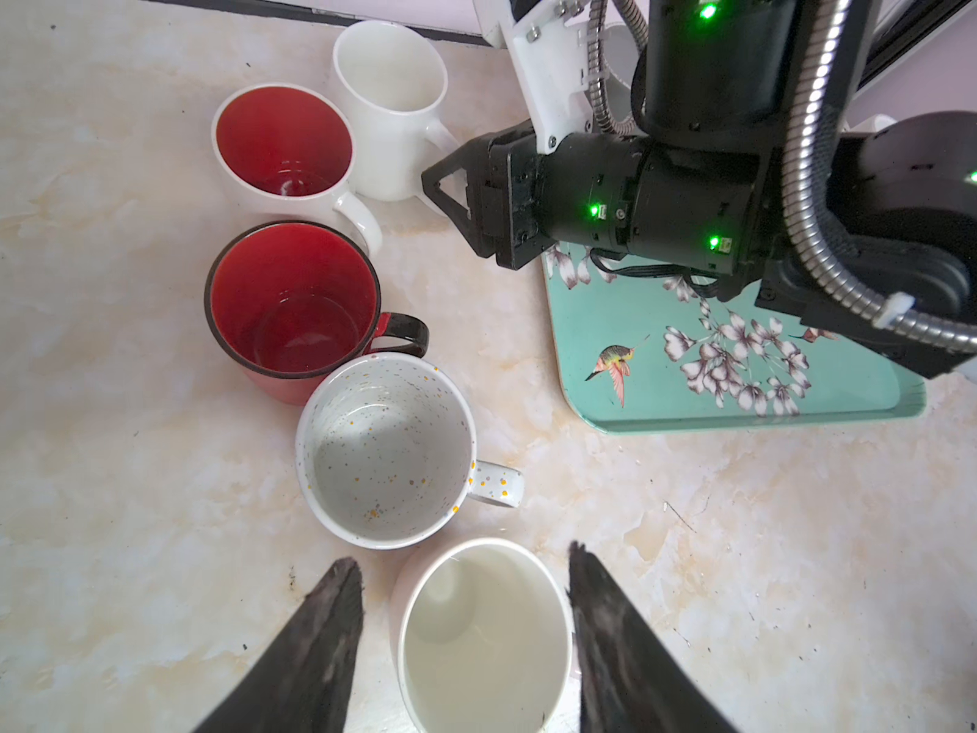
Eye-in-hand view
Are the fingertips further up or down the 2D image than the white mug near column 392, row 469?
The fingertips are further down in the 2D image.

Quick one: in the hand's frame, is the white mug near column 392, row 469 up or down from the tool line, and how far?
You'd move 11.2 cm down.

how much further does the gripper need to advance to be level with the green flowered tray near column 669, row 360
27.5 cm along the approach axis.

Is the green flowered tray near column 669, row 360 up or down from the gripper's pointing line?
Move down.

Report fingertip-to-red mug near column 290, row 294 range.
Approximately 24.5 cm.

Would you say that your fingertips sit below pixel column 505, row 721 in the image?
No.

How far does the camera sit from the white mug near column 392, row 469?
Approximately 28.9 cm.

